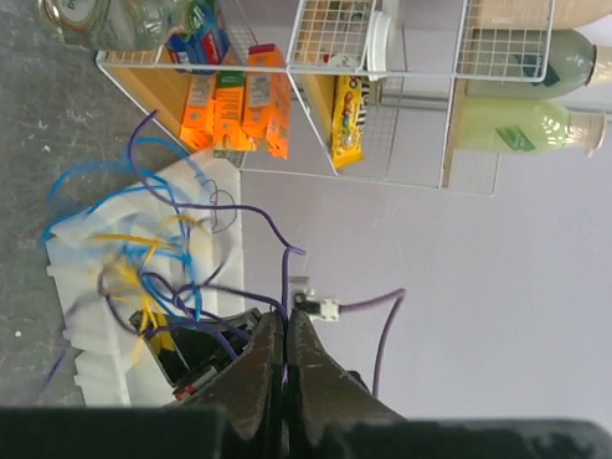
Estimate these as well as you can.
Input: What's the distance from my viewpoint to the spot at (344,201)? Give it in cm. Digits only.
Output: 101.1
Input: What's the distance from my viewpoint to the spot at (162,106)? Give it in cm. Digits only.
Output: 69.7
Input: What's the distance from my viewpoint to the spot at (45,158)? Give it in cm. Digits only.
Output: 51.8
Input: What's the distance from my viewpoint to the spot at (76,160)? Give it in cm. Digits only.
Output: 56.3
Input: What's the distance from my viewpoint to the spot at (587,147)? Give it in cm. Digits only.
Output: 65.7
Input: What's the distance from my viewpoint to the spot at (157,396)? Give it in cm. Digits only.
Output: 72.4
